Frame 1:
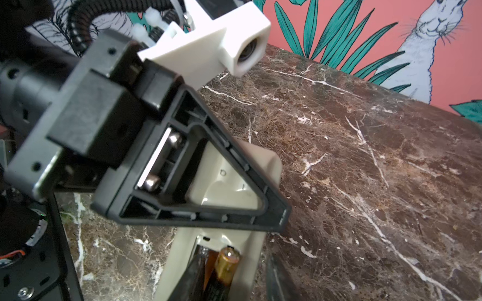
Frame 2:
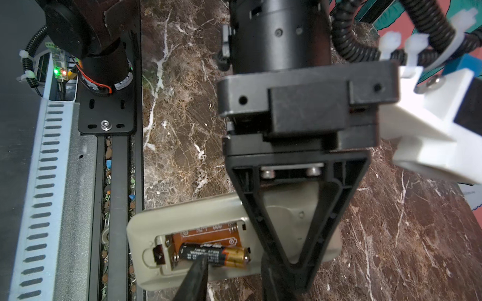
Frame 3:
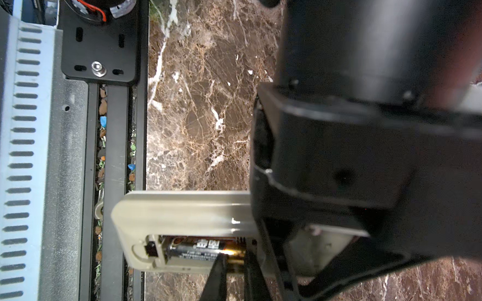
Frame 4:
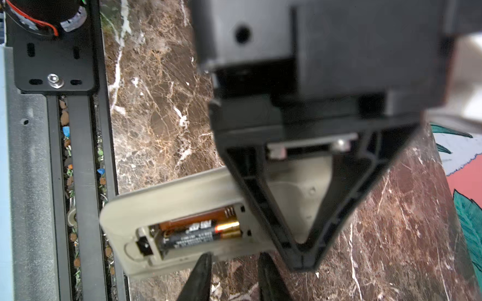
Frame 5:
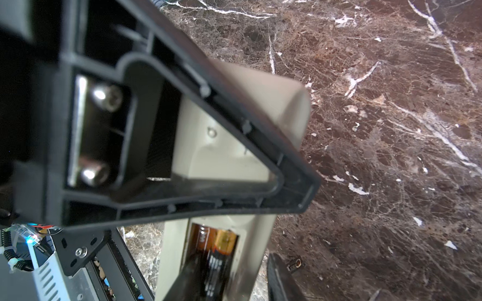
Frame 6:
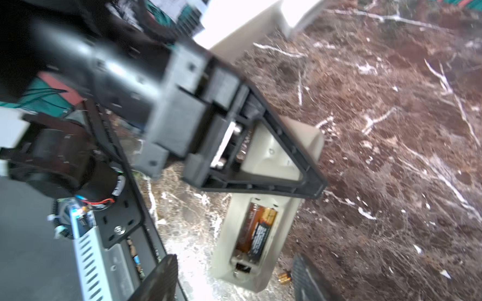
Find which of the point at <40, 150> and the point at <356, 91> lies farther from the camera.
The point at <356, 91>.
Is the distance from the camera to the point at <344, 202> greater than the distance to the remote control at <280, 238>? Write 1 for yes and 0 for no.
1
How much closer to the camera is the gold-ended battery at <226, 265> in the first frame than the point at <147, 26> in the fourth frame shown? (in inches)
6.7 inches.
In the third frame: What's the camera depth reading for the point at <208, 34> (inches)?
Around 9.8 inches.
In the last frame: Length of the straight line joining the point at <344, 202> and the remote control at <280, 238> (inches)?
Around 6.5 inches.
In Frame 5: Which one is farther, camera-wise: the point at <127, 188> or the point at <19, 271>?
The point at <19, 271>.
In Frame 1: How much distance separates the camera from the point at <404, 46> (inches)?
Around 18.3 inches.
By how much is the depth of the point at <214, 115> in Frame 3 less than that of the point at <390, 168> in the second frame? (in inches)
7.3 inches.
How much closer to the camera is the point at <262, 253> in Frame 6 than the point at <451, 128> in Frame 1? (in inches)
10.1 inches.
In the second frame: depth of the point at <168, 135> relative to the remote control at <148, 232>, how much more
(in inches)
Around 7.1 inches.
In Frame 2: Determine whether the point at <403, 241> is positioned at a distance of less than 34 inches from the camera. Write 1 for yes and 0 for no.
1
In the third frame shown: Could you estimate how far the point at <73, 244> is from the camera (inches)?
Around 6.8 inches.
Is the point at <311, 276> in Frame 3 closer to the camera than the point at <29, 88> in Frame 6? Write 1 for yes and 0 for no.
1
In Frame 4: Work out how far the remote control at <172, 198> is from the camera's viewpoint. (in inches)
Around 3.5 inches.
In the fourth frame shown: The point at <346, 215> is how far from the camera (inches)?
Around 3.2 inches.
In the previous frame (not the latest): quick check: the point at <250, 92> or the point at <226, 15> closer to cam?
The point at <250, 92>.
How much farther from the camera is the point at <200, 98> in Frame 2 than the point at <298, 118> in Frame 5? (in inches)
10.6 inches.
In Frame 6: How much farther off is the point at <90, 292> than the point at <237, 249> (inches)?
Around 4.2 inches.
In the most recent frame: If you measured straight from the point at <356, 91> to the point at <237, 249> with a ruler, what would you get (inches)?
Around 13.3 inches.
